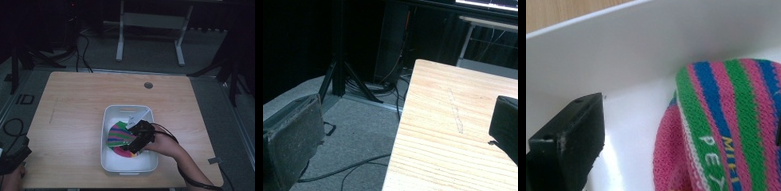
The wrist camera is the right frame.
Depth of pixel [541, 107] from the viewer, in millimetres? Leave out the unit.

187

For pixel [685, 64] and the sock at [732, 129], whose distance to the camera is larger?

pixel [685, 64]

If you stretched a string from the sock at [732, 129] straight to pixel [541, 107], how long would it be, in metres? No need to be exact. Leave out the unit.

0.15

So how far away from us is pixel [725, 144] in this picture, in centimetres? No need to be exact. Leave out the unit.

16

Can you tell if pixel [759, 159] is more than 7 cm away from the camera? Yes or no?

Yes.

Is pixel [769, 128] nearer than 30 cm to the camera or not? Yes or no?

Yes.

